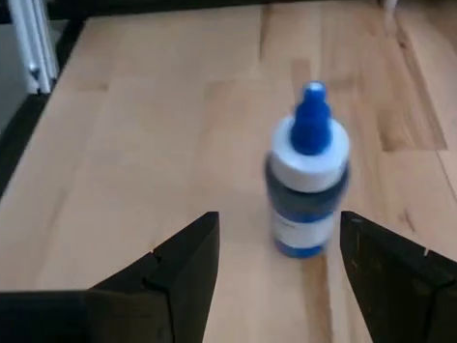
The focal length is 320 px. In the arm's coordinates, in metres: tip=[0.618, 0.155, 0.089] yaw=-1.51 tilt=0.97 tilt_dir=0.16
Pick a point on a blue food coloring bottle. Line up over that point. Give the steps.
Blue food coloring bottle: pixel (307, 176)
Where the gripper would land: (292, 283)
Error right in the picture ≈ 0.009 m
Error up in the picture ≈ 0.012 m
Picture right, in the arm's axes = (cos(yaw), sin(yaw)) = (cos(-1.51), sin(-1.51)) = (0.061, -0.998)
Picture up, in the arm's axes = (-sin(yaw), cos(yaw)) = (0.998, 0.061)
Move = error right × picture right + error up × picture up = 0.009 × (0.061, -0.998) + 0.012 × (0.998, 0.061) = (0.013, -0.008) m
New position = tip + move = (0.618, 0.155) + (0.013, -0.008) = (0.631, 0.147) m
Distance to move = √(0.013² + (-0.008)²) = 0.015 m
Lined up already (within 0.02 m)? 0.015 < 0.02, so yes
